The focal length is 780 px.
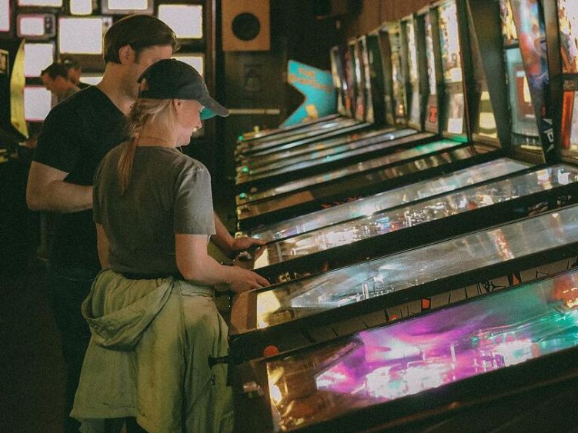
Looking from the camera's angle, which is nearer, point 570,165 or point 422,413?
point 422,413

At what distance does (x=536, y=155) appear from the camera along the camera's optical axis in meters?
3.15

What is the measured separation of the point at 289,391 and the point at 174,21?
8.28 m

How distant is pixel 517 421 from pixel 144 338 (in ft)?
2.88

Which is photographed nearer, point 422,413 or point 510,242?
point 422,413

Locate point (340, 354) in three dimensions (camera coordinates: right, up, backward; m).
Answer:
(0.10, -0.26, -1.48)

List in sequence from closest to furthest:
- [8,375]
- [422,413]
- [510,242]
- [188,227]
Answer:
[422,413] → [188,227] → [510,242] → [8,375]

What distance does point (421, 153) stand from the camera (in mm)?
4172

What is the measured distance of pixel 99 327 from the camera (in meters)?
1.87

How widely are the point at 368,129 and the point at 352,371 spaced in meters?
5.08

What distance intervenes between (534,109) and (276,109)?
6.68 meters

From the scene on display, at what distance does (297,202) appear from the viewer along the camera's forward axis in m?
3.64

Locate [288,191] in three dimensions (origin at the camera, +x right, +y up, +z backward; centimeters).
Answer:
(0, 13, -406)

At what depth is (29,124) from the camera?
916 centimetres

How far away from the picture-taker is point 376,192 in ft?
11.8

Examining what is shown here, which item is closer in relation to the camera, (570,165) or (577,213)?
(577,213)

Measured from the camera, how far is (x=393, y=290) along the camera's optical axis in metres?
1.83

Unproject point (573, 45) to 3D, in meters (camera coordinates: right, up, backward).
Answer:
(1.00, 0.60, -2.70)

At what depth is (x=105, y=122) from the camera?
2196 millimetres

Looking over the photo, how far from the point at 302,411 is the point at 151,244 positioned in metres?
0.71

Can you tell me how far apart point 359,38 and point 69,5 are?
4212 mm

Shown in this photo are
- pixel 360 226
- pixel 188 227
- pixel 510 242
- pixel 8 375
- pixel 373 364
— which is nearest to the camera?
pixel 373 364

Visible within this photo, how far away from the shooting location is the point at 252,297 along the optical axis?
2.00 m
